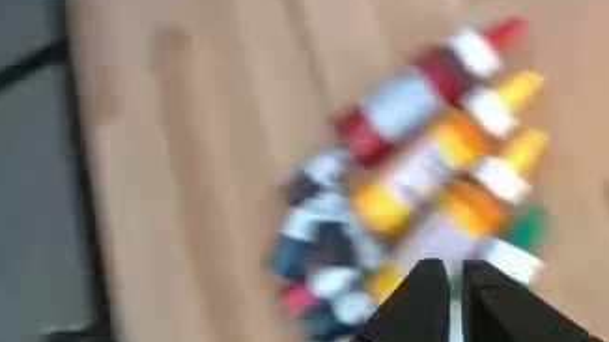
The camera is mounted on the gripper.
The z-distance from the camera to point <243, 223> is 15.6 inches.
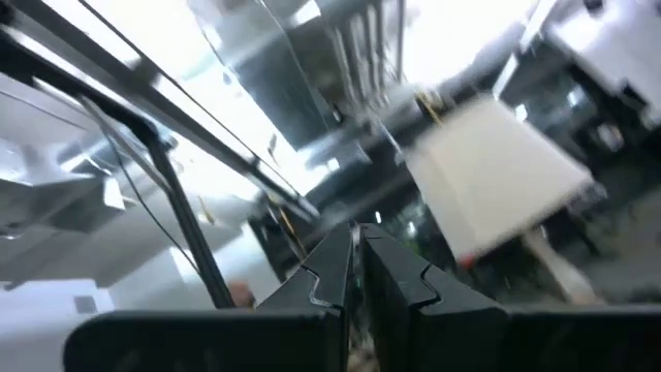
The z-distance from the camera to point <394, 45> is 123.7 inches.
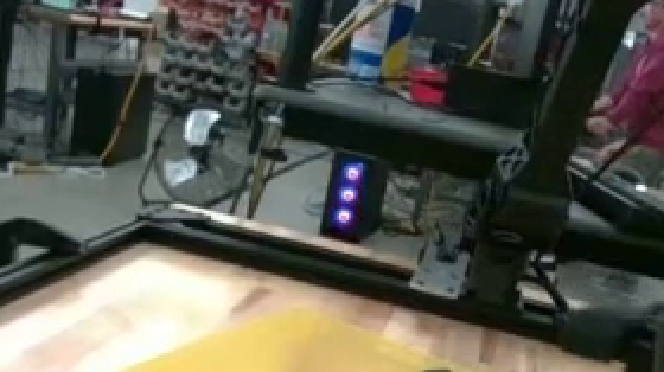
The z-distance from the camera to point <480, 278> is 35.1 inches.
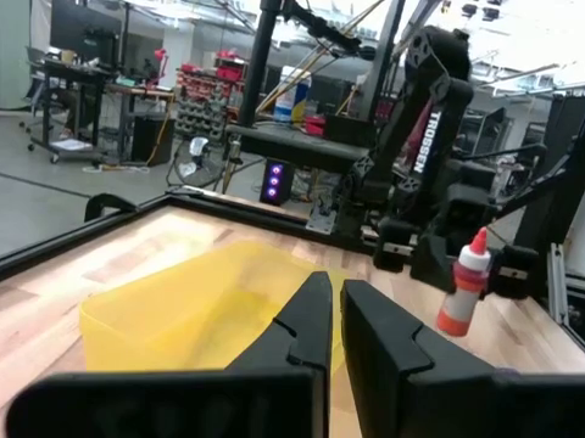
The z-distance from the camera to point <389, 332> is 2.8 inches.
